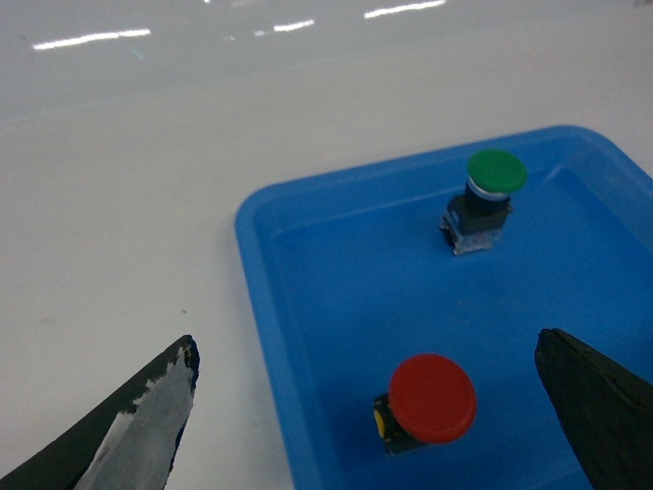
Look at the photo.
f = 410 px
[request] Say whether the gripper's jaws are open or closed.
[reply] The jaws are open, with a wide gap between them.
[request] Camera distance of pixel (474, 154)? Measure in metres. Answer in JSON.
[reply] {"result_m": 0.271}
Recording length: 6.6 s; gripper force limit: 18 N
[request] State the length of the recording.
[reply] The recording is 6.6 s long.
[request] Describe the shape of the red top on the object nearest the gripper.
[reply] The red top is round, like a short disc.
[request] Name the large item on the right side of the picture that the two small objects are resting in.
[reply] A blue tray
